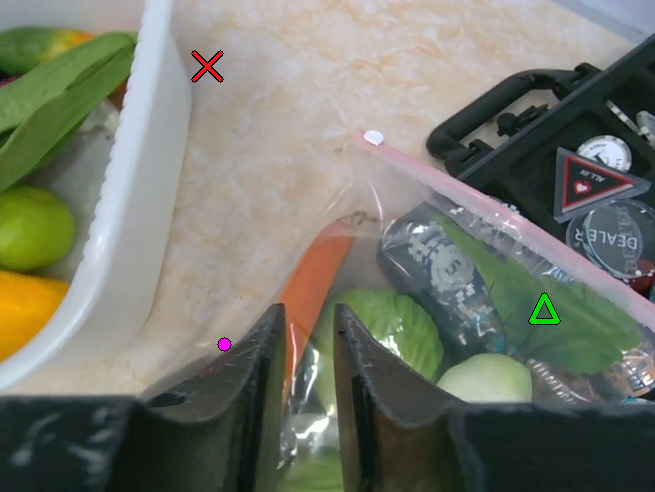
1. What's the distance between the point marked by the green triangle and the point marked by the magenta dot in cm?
24.4 centimetres
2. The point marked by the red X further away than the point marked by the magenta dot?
Yes
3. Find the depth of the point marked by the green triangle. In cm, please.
28.7 centimetres
